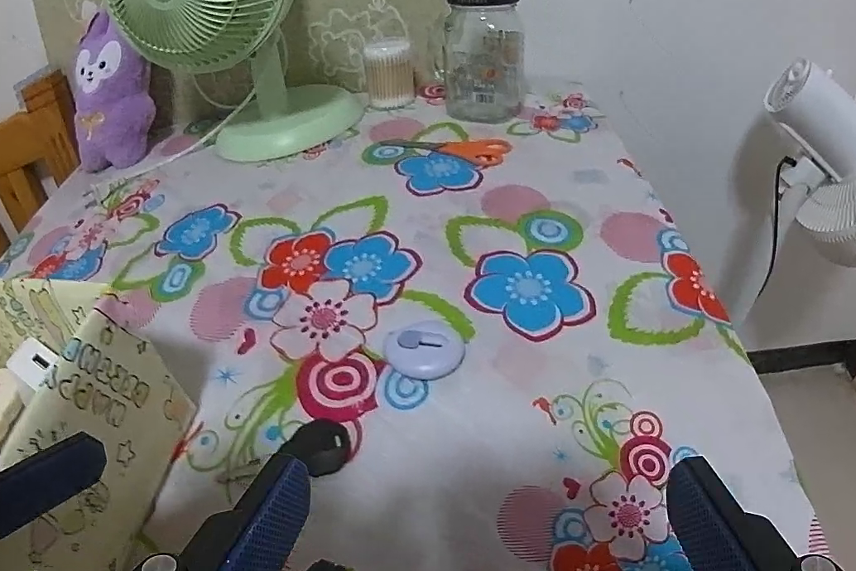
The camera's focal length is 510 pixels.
Prompt: If a torch held at the camera lights two identical objects, which ends up lit more strongly, the purple plush toy or the grey round gadget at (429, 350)?
Response: The grey round gadget

Prompt: If a vertical line swept across the image from left to right, which would it hit last: the grey round gadget or the purple plush toy?
Response: The grey round gadget

Prompt: If the purple plush toy and the grey round gadget are sorted by x with reverse=True, which ends up last, the grey round gadget or the purple plush toy?
Response: The purple plush toy

Prompt: If the screen darkens row by row starting at the bottom, which of the grey round gadget or the purple plush toy goes dark first?
Response: The grey round gadget

Prompt: Were the two exactly the same model, which would appear bigger in this gripper's view, the purple plush toy or the grey round gadget?
Response: The grey round gadget

